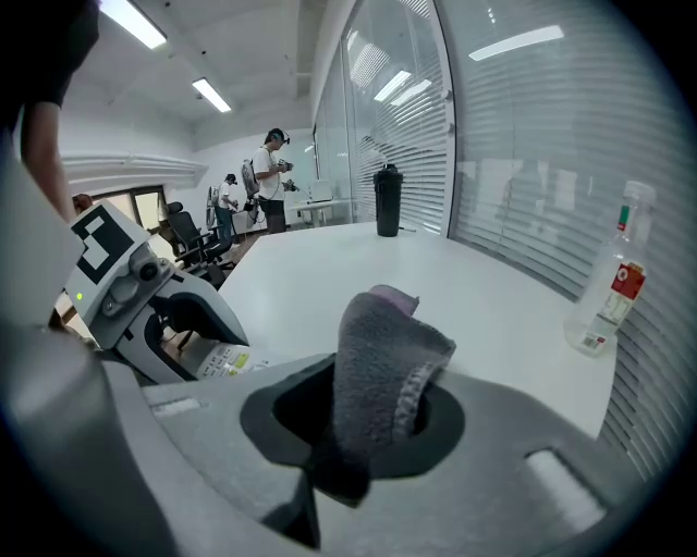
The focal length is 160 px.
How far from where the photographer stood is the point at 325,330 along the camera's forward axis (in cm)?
18.5

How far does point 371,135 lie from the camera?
0.780 m

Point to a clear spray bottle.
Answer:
(607, 293)

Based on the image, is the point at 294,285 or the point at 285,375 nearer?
the point at 285,375

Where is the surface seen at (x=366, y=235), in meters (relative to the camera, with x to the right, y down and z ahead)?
(0.052, -0.128, 0.524)

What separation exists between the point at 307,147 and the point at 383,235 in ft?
13.240

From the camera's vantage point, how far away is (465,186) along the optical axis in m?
0.370

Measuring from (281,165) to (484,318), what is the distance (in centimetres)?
216.8

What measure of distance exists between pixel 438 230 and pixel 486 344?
0.449m

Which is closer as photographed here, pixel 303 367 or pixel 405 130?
pixel 303 367

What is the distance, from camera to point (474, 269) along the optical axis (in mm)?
291

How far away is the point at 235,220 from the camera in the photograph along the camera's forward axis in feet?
10.662

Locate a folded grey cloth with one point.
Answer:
(384, 354)

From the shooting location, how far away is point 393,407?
0.226 feet

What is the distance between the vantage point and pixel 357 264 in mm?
335

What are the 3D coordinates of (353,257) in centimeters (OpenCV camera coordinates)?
(0.6, -4.0, 37.1)

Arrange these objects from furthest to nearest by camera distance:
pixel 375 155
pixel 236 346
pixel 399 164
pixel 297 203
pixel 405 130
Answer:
pixel 297 203 > pixel 375 155 > pixel 399 164 > pixel 405 130 > pixel 236 346

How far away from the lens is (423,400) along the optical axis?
0.064 m

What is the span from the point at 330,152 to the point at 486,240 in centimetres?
212.3
